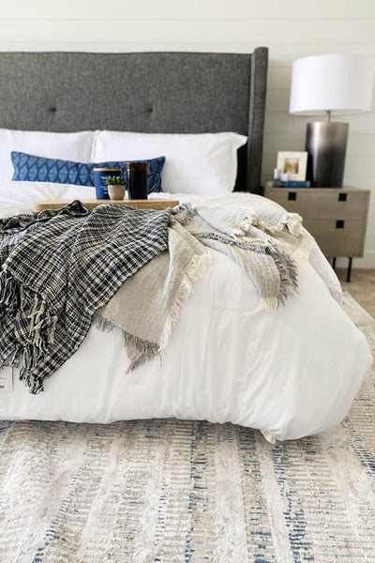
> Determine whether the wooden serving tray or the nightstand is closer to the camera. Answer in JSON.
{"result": "wooden serving tray"}
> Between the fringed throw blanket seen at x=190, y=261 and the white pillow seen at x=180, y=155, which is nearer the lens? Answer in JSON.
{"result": "fringed throw blanket"}
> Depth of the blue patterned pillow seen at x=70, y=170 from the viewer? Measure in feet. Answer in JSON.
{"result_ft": 11.2}
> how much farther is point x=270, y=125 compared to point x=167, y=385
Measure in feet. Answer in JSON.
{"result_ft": 6.8}
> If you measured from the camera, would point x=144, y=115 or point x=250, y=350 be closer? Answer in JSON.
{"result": "point x=250, y=350"}
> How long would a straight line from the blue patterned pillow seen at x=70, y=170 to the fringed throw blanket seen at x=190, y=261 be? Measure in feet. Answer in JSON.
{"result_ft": 5.2}
